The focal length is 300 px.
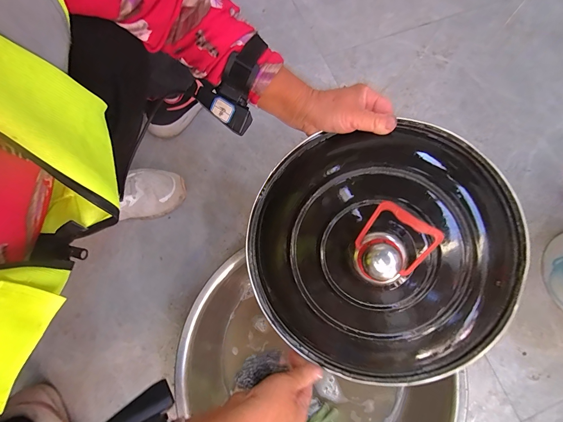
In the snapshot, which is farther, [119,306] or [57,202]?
[119,306]

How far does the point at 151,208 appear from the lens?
53.9cm

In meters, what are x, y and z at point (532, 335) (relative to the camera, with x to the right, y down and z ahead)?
(0.444, 0.219, 0.525)

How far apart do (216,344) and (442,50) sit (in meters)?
0.798

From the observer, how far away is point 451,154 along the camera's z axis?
343mm

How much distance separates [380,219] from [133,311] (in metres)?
0.451

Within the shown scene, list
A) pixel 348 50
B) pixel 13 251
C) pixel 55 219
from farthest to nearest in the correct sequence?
pixel 348 50
pixel 55 219
pixel 13 251

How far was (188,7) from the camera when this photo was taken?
0.293 meters

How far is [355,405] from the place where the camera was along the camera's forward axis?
18.61 inches

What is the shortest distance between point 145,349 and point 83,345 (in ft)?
0.343

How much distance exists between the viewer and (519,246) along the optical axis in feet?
1.077

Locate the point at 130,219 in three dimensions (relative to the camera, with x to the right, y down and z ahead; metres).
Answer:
(-0.286, 0.017, 0.564)

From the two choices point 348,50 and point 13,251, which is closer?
point 13,251

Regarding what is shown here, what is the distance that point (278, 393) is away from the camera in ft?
1.034

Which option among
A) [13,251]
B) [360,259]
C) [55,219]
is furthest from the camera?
[360,259]

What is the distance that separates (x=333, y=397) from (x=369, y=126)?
414 millimetres

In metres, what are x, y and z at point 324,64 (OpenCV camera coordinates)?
(0.101, -0.345, 0.699)

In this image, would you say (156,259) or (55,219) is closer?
(55,219)

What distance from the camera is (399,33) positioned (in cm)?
71.0

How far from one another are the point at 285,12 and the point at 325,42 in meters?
0.133

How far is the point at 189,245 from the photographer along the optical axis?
0.559 metres

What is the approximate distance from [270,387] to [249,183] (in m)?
0.372

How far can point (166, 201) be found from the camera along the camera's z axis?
1.782ft
